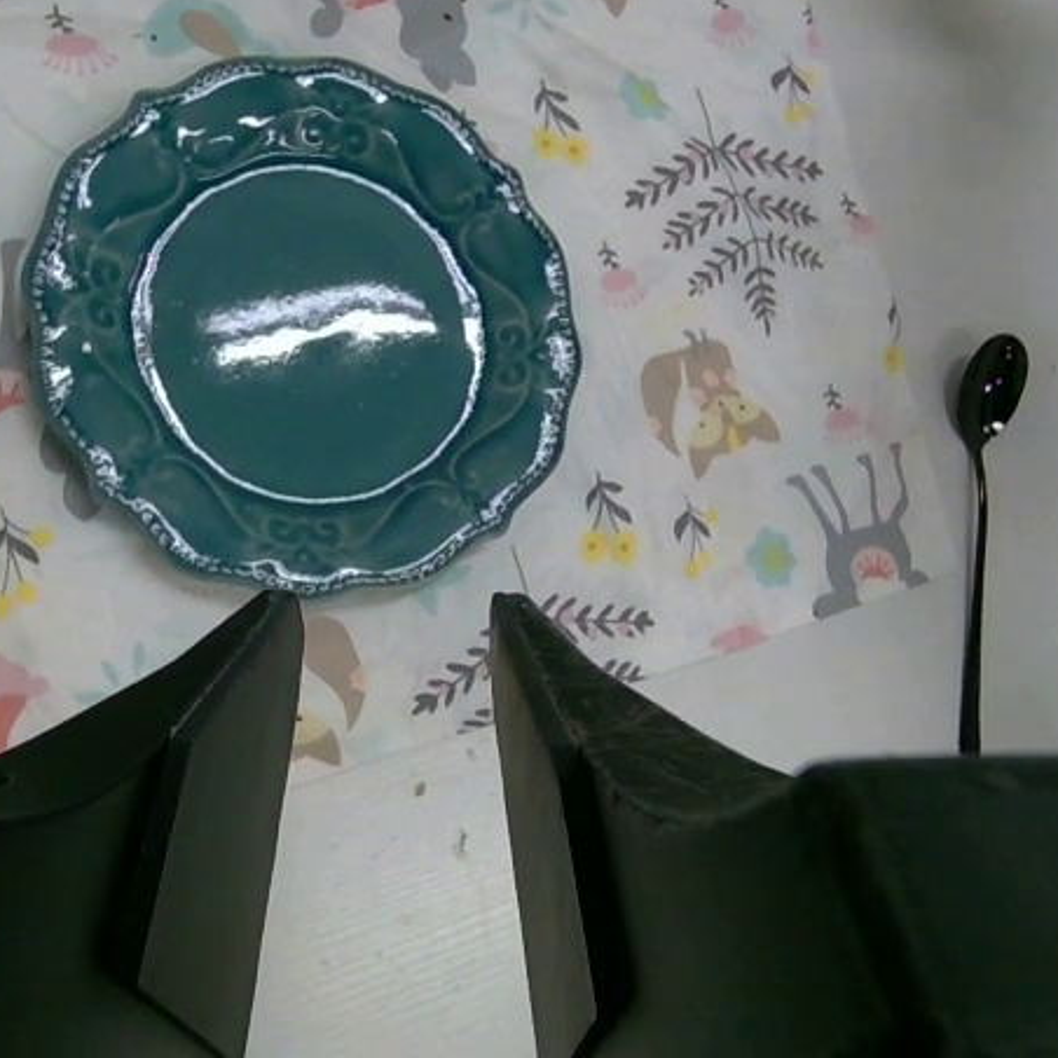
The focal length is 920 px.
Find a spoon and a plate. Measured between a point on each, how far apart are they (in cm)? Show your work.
Spoon: at (993, 380), depth ≈ 43.8 cm
Plate: at (307, 349), depth ≈ 34.8 cm
Offset in the image plane ≈ 31.9 cm
Depth offset = 43.8 - 34.8 = 9.0 cm
Straight-line distance = sqrt(offset in the image plane^2 + depth offset^2) = sqrt(31.9^2 + 9.0^2) = 33.1 cm
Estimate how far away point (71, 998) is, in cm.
6.2
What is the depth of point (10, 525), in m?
0.313
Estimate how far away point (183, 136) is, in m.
0.330
